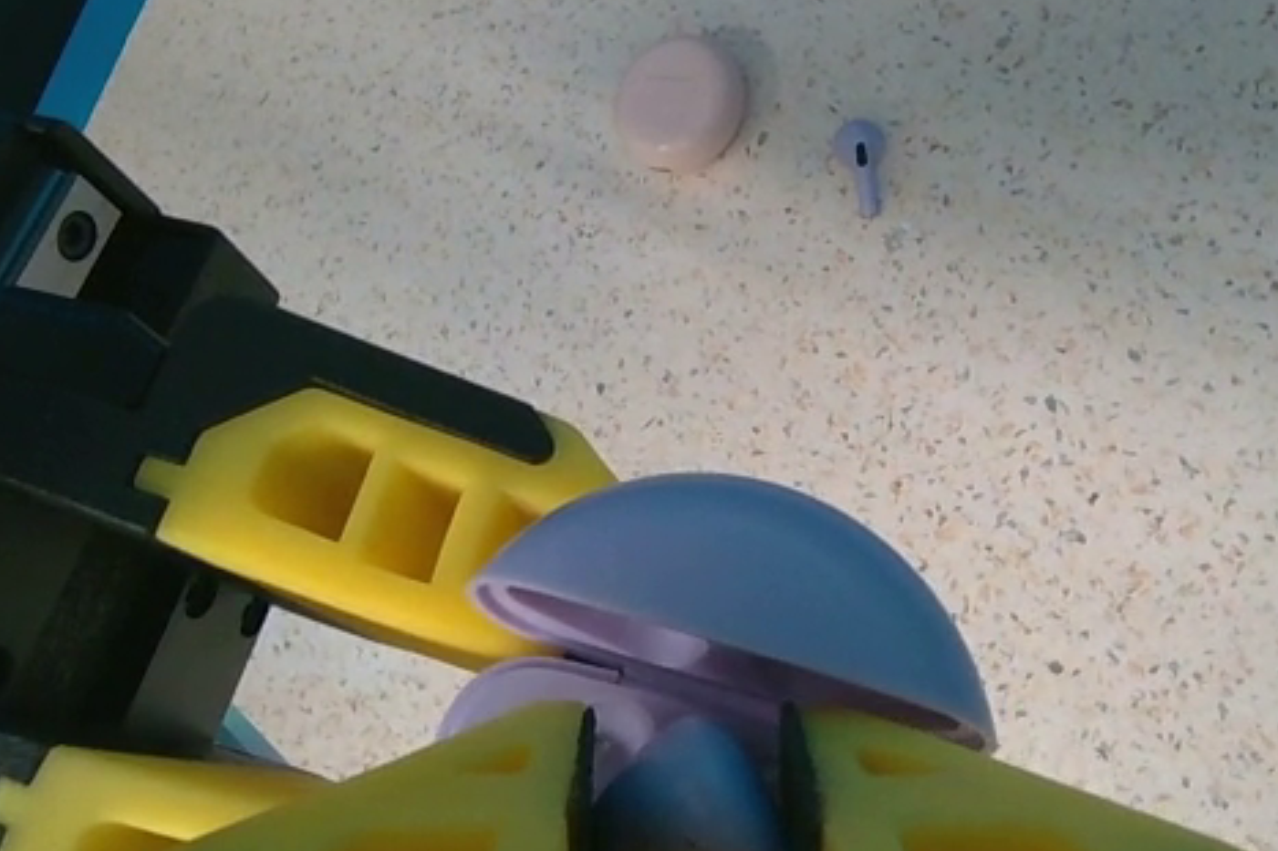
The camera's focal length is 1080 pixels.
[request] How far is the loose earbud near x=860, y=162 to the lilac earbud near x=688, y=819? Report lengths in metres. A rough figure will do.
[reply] 0.29 m
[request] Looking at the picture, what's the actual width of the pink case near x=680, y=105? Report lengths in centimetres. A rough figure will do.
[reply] 5 cm
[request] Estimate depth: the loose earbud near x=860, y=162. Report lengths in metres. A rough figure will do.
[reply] 0.35 m
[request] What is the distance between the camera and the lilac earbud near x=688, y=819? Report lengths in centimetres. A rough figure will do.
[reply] 8 cm
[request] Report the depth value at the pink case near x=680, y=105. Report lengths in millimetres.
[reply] 374 mm
